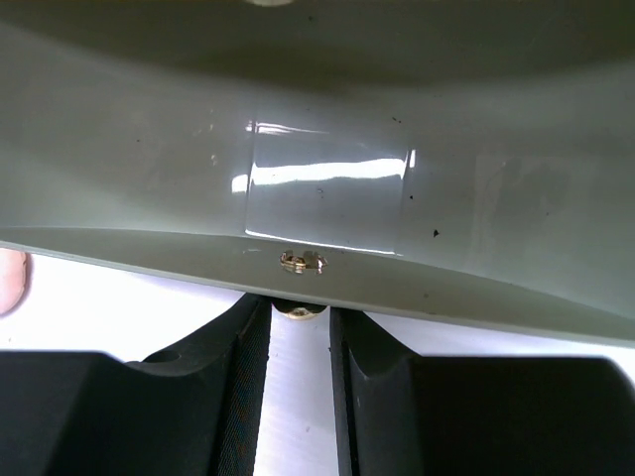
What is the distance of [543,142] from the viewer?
0.172 m

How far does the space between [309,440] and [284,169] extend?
13.7 centimetres

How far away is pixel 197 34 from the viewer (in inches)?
7.15

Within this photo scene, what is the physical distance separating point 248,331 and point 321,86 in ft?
0.434

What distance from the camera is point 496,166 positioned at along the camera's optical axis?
17.6cm

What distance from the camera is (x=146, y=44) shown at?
18.7cm

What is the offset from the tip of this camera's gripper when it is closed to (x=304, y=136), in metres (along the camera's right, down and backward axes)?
(0.000, -0.068, -0.037)

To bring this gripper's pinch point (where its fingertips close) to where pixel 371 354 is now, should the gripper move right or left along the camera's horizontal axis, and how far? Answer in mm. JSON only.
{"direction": "right", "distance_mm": 17}

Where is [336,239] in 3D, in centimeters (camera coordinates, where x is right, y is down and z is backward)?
(0.9, -0.2, -18.6)

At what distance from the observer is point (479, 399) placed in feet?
0.105

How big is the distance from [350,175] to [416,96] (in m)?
0.046

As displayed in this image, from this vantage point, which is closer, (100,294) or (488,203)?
(488,203)

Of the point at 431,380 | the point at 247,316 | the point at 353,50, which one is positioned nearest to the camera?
the point at 431,380

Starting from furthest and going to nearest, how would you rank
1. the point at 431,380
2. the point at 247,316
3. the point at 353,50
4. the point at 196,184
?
the point at 196,184
the point at 353,50
the point at 247,316
the point at 431,380

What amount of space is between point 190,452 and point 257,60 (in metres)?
0.171

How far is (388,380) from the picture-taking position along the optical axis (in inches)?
1.68

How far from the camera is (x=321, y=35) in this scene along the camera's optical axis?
0.172 metres

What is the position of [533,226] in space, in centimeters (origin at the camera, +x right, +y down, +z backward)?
(9.7, -0.8, -17.4)

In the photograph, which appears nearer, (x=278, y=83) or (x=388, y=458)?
(x=388, y=458)

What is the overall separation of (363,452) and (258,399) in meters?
0.057

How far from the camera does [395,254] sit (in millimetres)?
184

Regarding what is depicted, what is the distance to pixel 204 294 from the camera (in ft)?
0.654

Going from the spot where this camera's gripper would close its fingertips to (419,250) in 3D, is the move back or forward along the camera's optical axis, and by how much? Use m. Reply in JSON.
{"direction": "forward", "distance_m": 0.032}

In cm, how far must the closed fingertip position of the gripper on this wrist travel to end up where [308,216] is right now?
4.8

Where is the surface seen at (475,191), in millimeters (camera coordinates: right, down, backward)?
(72, -24, -177)

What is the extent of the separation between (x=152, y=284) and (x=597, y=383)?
0.204 metres

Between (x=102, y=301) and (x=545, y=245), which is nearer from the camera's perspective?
(x=545, y=245)
